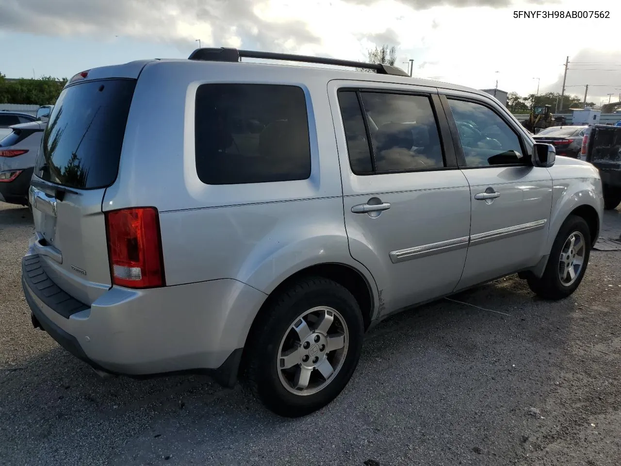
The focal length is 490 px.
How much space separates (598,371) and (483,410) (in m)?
1.07

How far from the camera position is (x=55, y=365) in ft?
10.6

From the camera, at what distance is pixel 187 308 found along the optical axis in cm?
219

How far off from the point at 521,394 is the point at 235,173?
7.15 ft

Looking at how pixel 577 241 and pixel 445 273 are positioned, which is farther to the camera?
pixel 577 241

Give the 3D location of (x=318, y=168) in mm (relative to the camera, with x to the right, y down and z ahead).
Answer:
(45, -341, 2574)

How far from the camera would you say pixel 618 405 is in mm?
2873

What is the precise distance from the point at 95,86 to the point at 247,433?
1.95 meters

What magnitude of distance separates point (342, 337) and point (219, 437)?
2.77 ft

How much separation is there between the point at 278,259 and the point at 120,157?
0.85 meters

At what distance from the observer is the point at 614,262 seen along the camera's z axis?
19.0ft

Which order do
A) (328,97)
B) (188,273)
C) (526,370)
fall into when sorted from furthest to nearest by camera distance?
(526,370) → (328,97) → (188,273)

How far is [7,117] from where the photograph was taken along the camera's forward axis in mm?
13328

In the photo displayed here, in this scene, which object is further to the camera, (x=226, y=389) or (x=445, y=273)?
(x=445, y=273)

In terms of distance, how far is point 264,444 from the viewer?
249 centimetres

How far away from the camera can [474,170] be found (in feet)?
11.3

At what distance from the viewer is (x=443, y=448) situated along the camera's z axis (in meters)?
2.47

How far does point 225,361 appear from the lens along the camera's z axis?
2.34 m

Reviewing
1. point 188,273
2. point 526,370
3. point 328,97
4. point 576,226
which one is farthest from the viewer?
point 576,226

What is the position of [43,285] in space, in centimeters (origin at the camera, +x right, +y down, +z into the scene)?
(-143, 28, 261)

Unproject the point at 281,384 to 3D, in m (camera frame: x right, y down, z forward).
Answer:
(-0.15, 0.79, 2.54)

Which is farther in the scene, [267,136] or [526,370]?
[526,370]

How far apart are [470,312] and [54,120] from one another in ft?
11.4
